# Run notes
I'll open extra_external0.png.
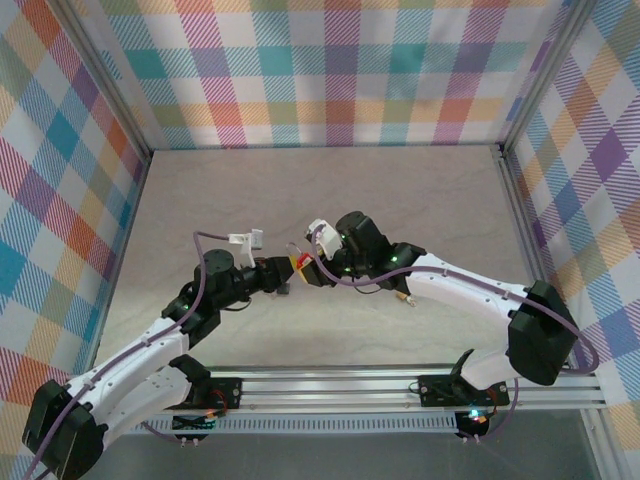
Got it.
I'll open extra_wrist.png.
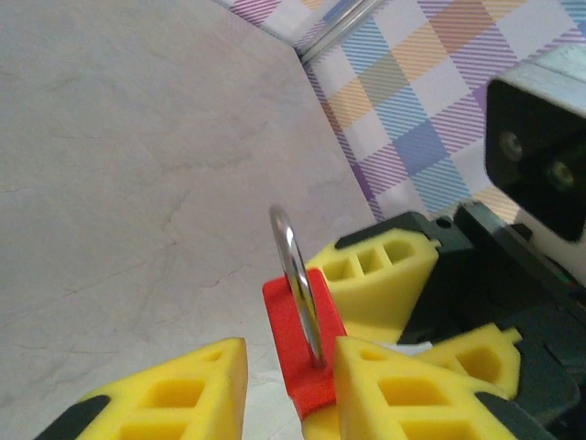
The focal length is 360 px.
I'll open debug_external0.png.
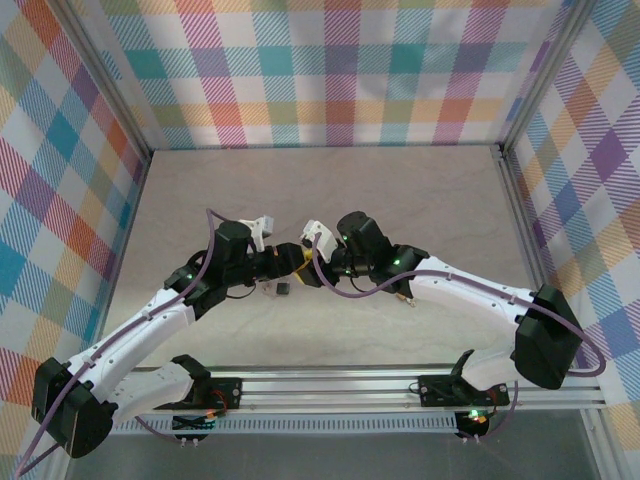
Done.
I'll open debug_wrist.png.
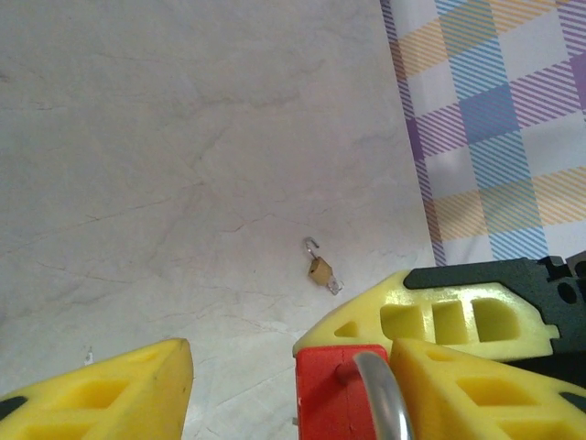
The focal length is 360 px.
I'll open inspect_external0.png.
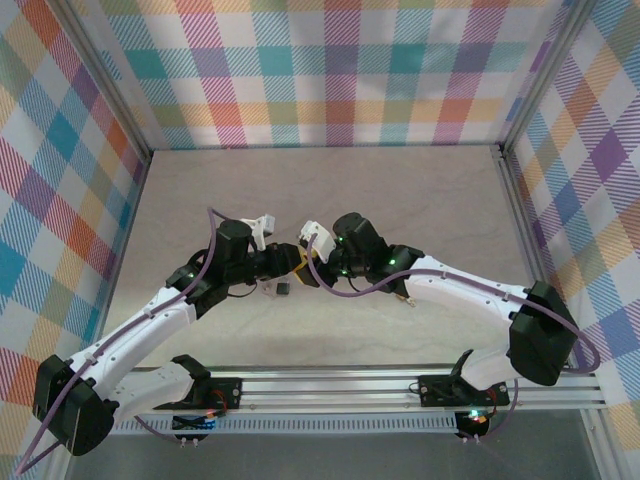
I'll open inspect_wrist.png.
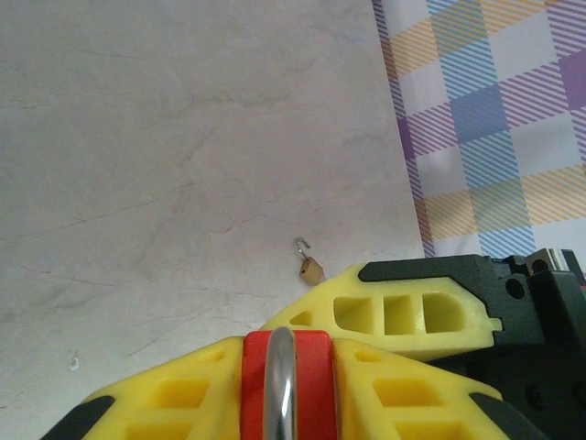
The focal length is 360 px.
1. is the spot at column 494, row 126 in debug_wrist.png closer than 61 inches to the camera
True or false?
True
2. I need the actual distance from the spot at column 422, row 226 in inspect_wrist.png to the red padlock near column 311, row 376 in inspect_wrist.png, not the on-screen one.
28.7 inches
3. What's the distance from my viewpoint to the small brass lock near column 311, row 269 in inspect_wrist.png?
15.9 inches
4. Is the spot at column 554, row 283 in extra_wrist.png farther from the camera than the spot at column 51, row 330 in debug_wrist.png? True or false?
False
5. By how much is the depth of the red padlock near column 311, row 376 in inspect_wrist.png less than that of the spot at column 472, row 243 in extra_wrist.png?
2.5 inches
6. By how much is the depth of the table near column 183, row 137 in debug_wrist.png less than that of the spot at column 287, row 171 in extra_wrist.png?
8.8 inches
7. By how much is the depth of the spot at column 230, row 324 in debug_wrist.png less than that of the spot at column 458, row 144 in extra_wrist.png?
15.3 inches
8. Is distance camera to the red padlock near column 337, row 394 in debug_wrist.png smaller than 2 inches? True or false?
False
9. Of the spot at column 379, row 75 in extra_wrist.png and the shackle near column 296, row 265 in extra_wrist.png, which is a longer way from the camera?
The spot at column 379, row 75 in extra_wrist.png
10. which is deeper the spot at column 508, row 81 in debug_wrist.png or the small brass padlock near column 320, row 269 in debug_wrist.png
The spot at column 508, row 81 in debug_wrist.png
